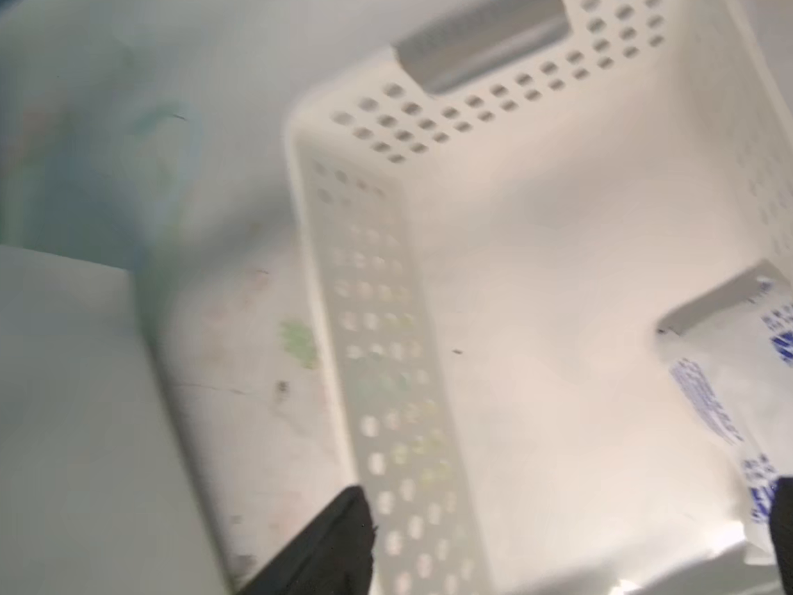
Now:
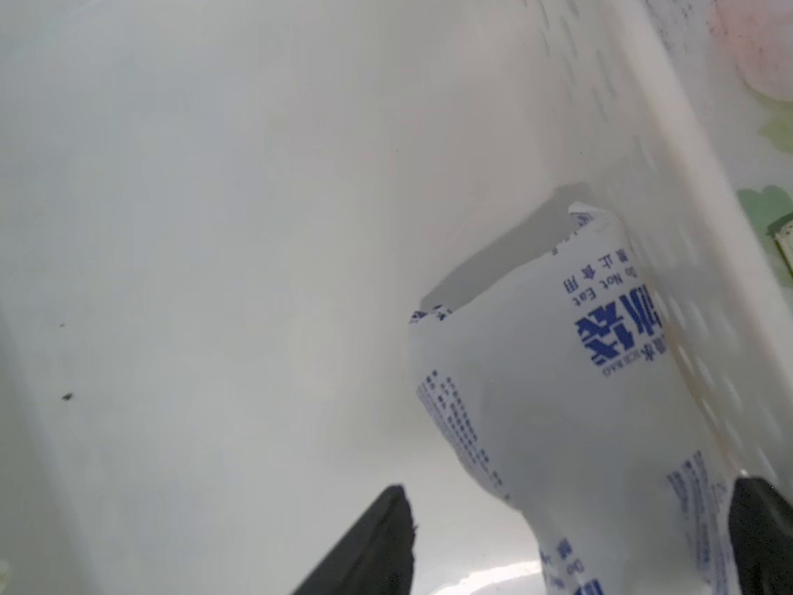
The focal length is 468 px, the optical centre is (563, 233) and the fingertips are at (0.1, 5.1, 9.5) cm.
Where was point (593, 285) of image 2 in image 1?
[779, 320]
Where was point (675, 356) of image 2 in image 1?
out of view
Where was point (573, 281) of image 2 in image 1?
[769, 313]
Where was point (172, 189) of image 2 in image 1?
[522, 244]
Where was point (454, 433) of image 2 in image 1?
[697, 394]
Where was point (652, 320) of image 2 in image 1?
out of view
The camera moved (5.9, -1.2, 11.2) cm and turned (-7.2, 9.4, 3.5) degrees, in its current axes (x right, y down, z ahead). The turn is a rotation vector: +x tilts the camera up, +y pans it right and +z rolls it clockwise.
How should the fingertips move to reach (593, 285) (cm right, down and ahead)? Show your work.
Same point in image 1: (779, 320)
Lens distortion: small
Corrected for the turn = (779, 320) rotated by (7.2, -9.4, -3.5) degrees = (692, 247)
Parallax in x = 692 − 593 = 99 px
Pixels from centre = 692 − 563 = 129 px
Depth = (focal length × move right − pixels from centre × move ahead) / parallax = (468 × 5.9 − 129 × 11.2) / 99 = (2761.2 − 1444.8) / 99 = 1316.4 / 99 = 13.3 cm
Right of the camera = (x − centre x) × depth / focal length = (593 − 563) × 13.3 / 468 = 0.9 cm
Down from the camera = (y − centre y) × depth / focal length = (285 − 233) × 13.3 / 468 = 1.5 cm
Offset = (right, down, depth) − fingertips = (0.9, 1.5, 13.3) − (0.1, 5.1, 9.5) = (0.8, -3.6, 3.8) cm
Is that point where the fingertips would close? no
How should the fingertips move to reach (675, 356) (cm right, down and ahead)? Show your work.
Same point in image 1: out of view, so can't triangulate
Depth ≈ 12.8 cm
Right of the camera ≈ 3.1 cm
Down from the camera ≈ 3.1 cm
Offset = (right, down, depth) − fingertips = (3.1, 3.1, 12.8) − (0.1, 5.1, 9.5) = (3.0, -2.0, 3.3) cm
Is that point where the fingertips would close? no
